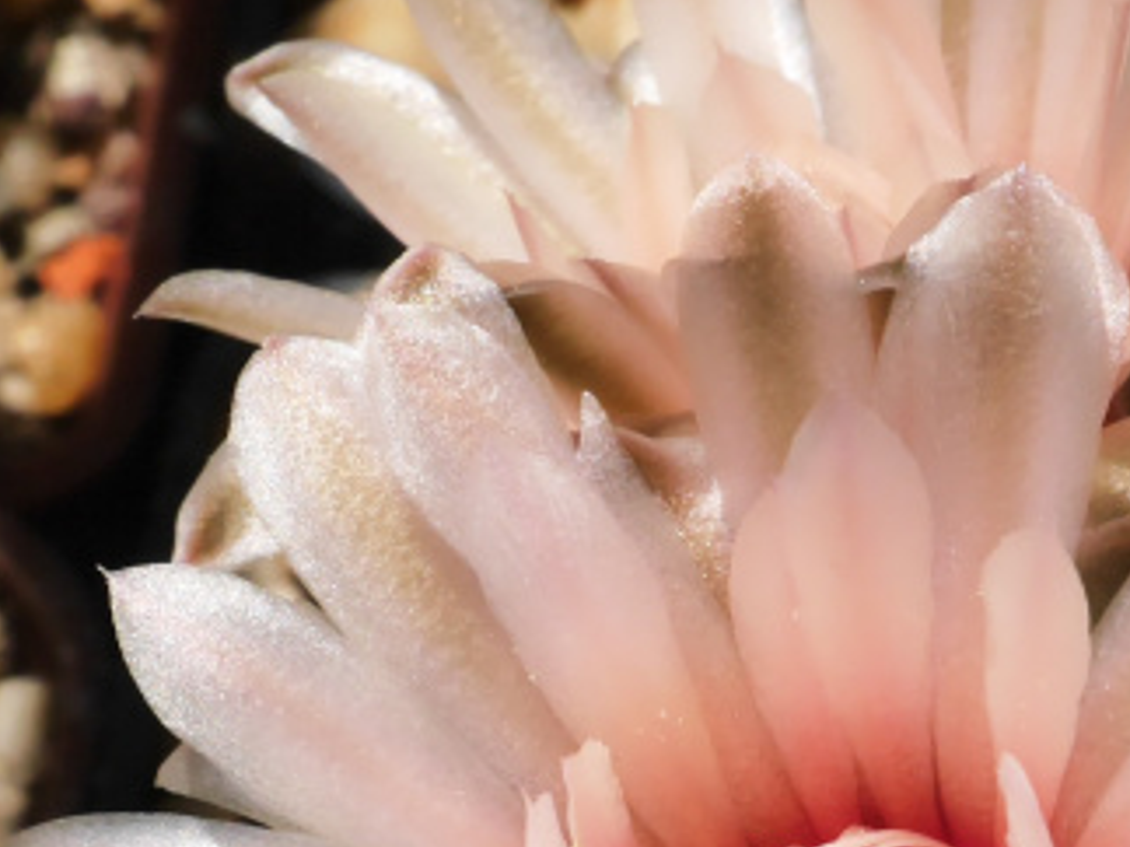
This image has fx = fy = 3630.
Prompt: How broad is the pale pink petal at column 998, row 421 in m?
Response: 0.006 m

